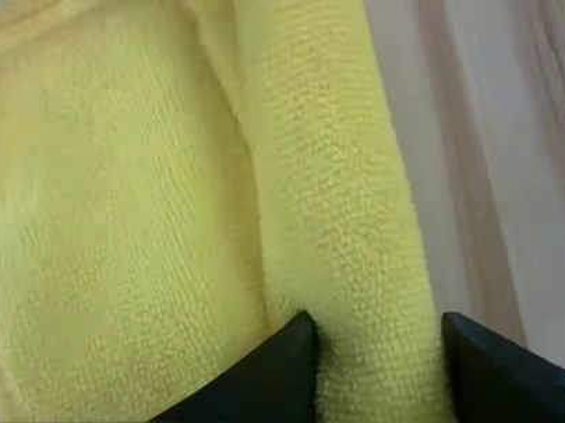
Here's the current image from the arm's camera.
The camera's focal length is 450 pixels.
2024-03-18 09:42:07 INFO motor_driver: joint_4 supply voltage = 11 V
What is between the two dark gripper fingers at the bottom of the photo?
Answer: A folded part of the yellow cloth
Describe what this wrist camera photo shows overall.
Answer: A yellow, fuzzy cloth, folded over itself, fills most of the view. It lies on a pale surface with brownish wood-like streaks, seen on the right. Two dark gripper fingers reach in from the bottom edge around the folded part of the cloth.
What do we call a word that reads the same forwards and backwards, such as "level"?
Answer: A word that reads the same in both directions is called a palindrome.
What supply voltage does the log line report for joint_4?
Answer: 11 V
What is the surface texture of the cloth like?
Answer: Fuzzy, with small bumpy loops
Please say if the yellow towel @ (162, 239) is on the left or right of the tool.
Answer: left
How far does the hand have to reach forward to get level with the yellow towel @ (162, 239) (mm)?
Answer: 19 mm
